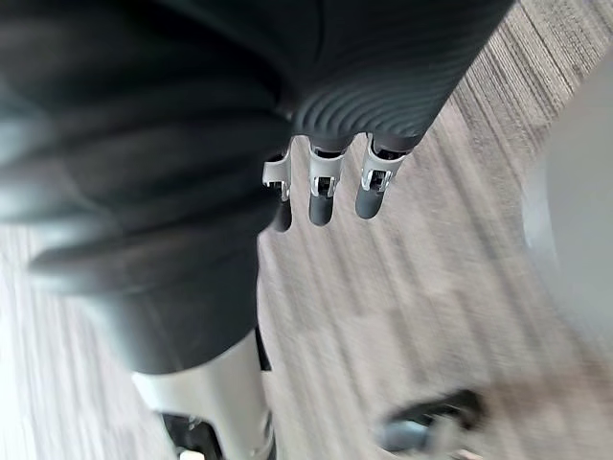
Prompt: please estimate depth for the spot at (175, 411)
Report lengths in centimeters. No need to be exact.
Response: 7

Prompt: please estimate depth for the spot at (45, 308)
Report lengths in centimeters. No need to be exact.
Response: 103

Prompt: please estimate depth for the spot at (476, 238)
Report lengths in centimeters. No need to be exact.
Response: 55

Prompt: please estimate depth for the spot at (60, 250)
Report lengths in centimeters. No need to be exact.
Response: 5

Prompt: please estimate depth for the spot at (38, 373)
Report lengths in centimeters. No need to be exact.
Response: 102

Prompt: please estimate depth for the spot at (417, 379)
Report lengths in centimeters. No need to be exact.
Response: 58

